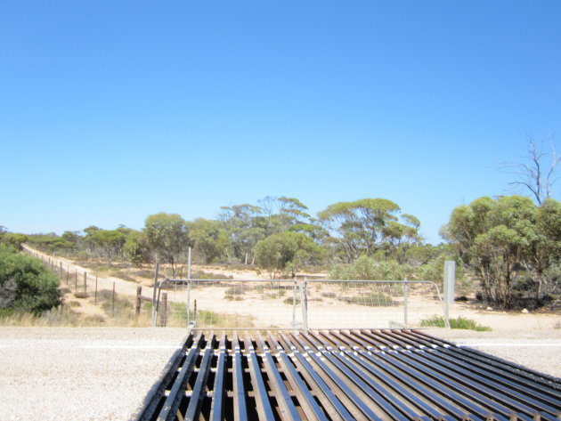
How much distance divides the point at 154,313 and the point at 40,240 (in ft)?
220

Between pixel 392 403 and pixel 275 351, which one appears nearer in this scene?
pixel 392 403

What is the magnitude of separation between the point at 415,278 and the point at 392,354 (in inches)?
799

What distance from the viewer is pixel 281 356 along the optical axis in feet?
17.7

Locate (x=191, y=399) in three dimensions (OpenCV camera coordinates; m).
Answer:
(-0.76, 1.61, 3.63)

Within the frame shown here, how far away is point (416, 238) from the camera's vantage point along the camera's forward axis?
123ft

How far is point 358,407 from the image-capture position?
3.55 meters

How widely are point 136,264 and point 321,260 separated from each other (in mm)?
15519

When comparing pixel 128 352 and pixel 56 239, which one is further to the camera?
pixel 56 239

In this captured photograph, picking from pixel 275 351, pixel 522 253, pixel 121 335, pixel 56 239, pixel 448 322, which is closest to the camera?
pixel 275 351

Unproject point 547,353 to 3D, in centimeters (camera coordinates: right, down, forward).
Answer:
(434, 233, 694)

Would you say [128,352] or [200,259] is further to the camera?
[200,259]

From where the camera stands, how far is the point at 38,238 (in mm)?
69500

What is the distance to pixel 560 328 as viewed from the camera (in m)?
10.6

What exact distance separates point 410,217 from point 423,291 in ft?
49.5

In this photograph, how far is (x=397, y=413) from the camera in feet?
11.2

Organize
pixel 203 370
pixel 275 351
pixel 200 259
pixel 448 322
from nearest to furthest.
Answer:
pixel 203 370 < pixel 275 351 < pixel 448 322 < pixel 200 259

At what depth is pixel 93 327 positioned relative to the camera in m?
8.01

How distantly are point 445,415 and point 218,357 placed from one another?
294 centimetres

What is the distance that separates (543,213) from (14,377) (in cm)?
1872

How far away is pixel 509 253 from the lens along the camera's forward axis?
723 inches

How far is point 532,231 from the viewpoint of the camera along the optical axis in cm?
1728

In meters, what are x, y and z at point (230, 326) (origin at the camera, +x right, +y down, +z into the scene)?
(-1.24, 2.84, 10.48)
